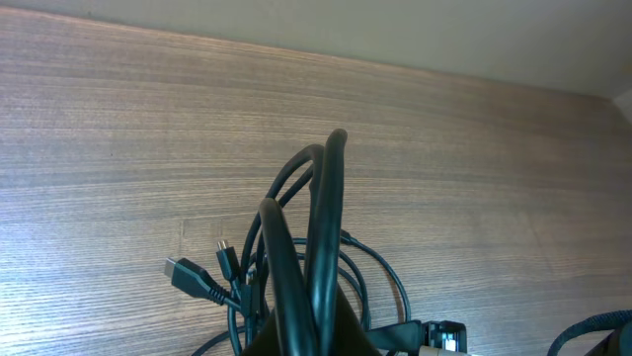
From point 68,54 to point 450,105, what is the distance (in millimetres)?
557

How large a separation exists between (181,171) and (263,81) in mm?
179

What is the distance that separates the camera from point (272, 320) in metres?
0.06

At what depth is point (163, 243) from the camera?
0.30m

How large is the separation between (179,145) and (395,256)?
0.917 ft

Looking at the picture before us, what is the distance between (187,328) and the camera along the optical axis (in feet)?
0.91

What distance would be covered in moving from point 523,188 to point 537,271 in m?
0.14

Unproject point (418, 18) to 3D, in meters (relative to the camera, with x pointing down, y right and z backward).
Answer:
(-0.248, 0.157, -0.492)

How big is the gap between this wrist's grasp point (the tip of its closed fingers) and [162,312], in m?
0.24

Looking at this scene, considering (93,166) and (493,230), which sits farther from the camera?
(493,230)

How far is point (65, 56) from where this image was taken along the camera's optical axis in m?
0.37

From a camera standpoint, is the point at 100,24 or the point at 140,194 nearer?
the point at 140,194

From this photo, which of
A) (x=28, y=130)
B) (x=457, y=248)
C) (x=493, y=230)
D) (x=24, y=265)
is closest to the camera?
(x=24, y=265)

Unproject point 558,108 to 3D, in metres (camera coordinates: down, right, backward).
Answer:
(-0.149, 0.511, -0.669)

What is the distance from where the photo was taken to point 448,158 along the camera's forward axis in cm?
48.6

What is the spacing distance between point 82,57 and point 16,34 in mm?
72

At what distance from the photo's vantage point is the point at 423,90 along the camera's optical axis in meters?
0.55

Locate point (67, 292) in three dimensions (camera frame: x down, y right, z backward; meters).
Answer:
(0.094, -0.207, -0.263)

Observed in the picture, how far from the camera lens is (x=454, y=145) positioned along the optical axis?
50.6 cm

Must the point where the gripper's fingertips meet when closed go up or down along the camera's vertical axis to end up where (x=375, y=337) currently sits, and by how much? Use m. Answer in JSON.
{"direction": "down", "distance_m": 0.076}

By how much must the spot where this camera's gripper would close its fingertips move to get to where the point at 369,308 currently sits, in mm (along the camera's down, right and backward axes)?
(101, 57, -240)

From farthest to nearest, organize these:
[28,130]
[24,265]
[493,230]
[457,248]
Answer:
1. [493,230]
2. [457,248]
3. [28,130]
4. [24,265]

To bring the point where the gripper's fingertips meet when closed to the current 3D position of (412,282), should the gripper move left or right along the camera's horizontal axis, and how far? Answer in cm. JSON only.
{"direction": "right", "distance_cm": 11.1}

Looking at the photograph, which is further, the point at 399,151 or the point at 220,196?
the point at 399,151

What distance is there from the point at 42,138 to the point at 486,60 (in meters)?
0.68

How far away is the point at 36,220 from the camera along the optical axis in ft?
0.93

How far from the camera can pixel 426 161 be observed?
1.536ft
